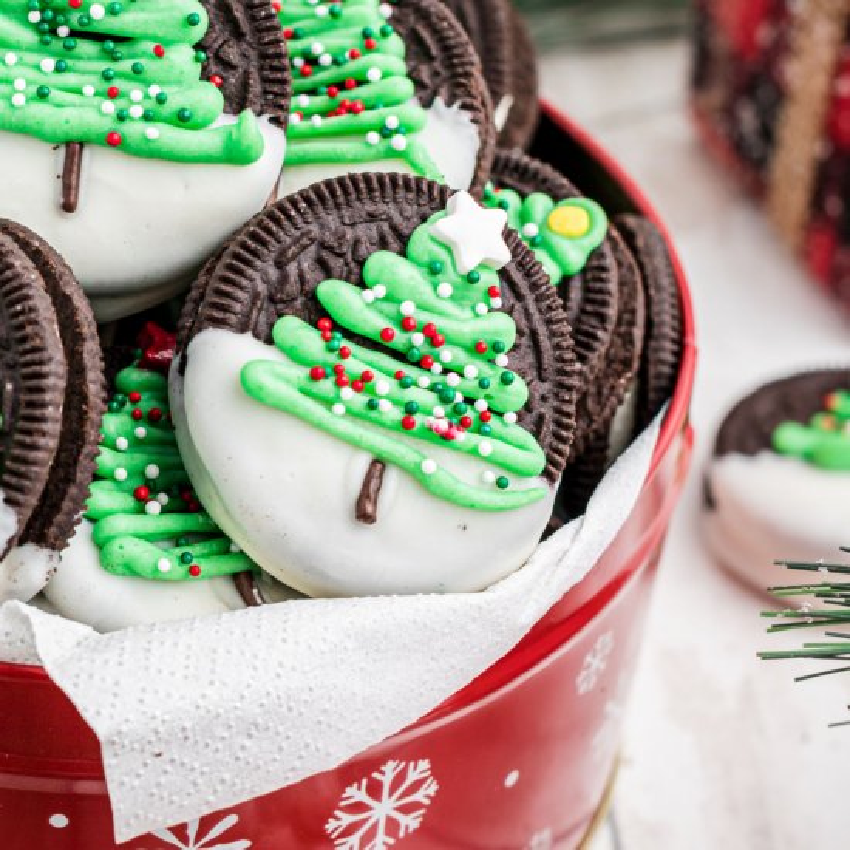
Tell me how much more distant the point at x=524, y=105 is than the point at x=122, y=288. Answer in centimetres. about 4.8 centimetres
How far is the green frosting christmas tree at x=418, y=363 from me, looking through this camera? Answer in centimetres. about 21.8 centimetres
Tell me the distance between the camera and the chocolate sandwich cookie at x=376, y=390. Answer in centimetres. about 21.4 centimetres
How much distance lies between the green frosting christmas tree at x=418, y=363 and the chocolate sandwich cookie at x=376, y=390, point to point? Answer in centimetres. about 0.7 centimetres
